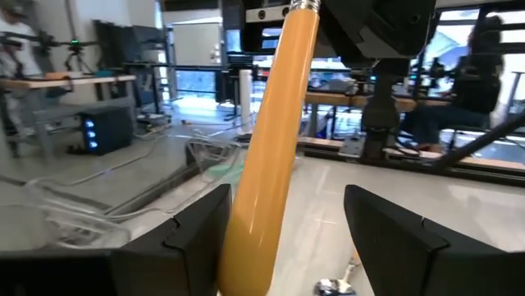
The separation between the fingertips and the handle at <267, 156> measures 0.03 m.
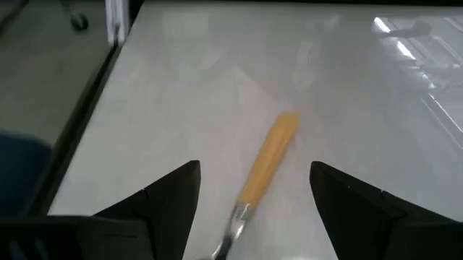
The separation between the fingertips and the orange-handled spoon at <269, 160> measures 0.07 m.
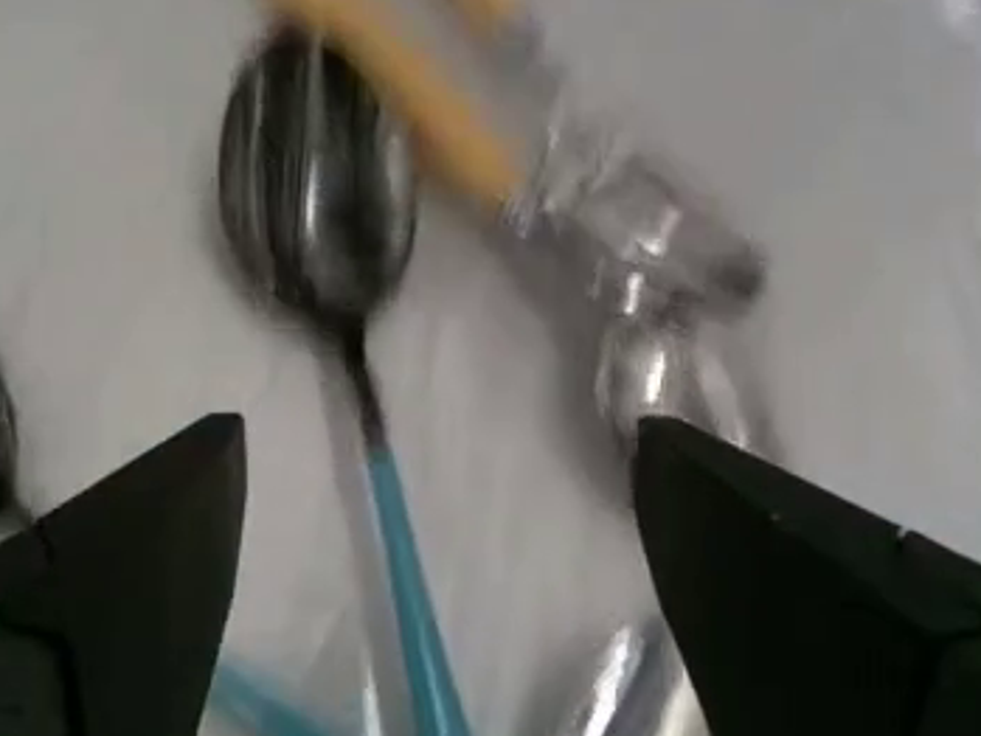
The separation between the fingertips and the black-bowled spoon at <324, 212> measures 0.08 m.
